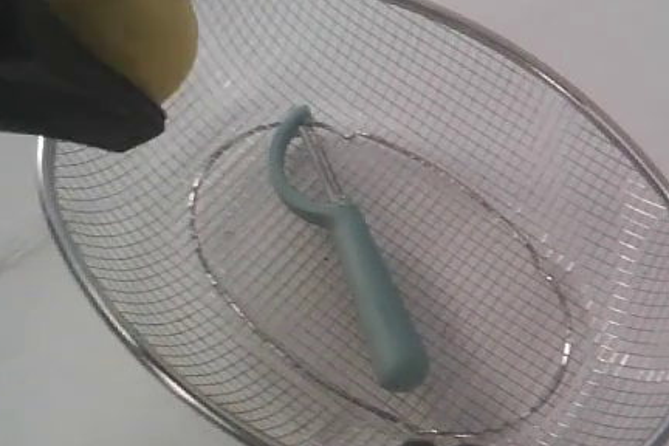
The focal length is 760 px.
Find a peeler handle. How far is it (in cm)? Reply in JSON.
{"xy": [400, 358], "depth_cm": 35.6}
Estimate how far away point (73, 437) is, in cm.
34.1
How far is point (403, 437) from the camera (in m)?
0.34
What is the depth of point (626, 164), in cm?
33.8
